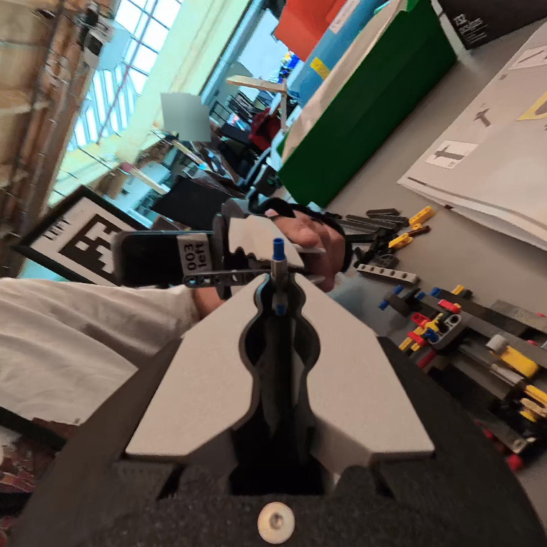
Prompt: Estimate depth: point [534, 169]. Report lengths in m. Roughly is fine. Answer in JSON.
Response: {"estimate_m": 0.22}

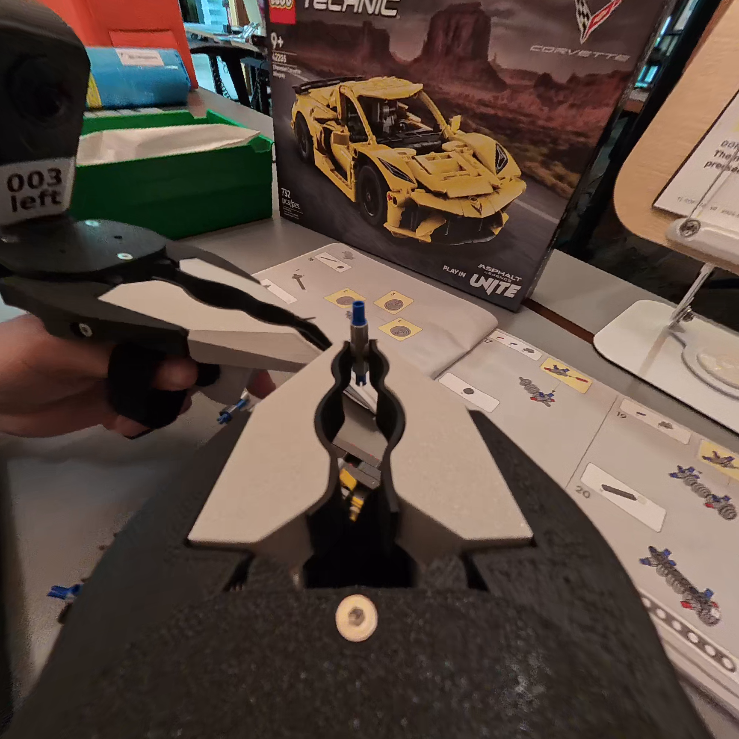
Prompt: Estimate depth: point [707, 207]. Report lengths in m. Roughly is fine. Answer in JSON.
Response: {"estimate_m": 0.27}

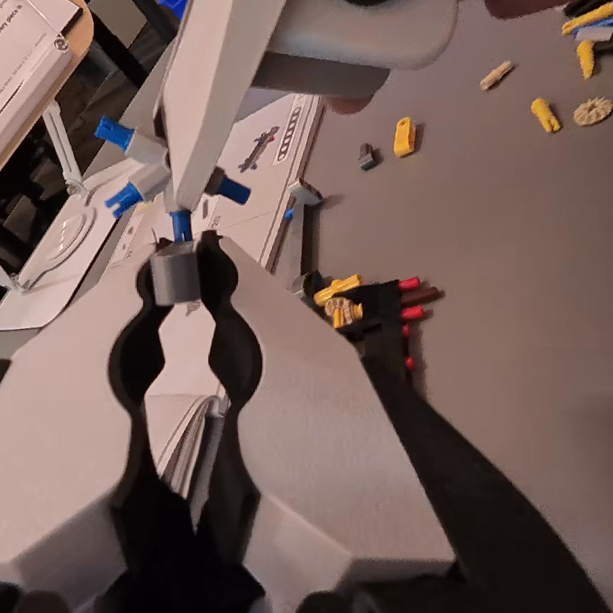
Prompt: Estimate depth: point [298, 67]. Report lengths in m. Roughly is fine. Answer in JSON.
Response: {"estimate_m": 0.15}

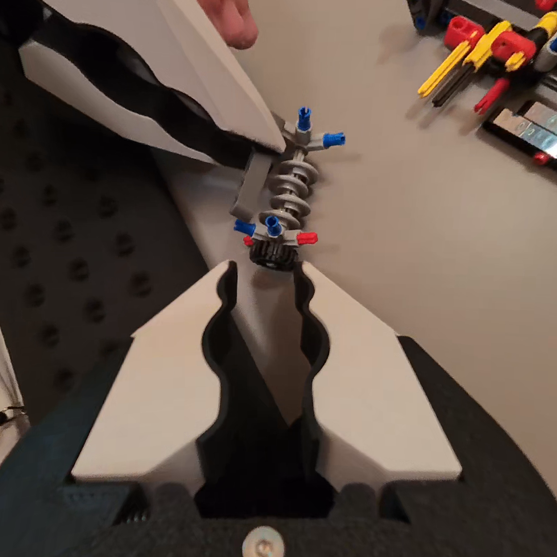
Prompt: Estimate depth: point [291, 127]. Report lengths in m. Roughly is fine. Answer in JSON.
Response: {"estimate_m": 0.15}

